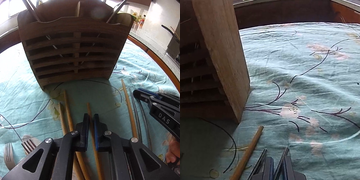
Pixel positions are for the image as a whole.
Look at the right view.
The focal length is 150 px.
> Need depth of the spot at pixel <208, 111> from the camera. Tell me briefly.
14.4 cm from the camera.
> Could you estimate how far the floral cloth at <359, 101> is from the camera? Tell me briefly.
Around 14.2 cm.
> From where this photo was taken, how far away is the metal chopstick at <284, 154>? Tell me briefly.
It's roughly 11.2 cm from the lens.
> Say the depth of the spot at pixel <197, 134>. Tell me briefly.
I'd say 14.5 cm.
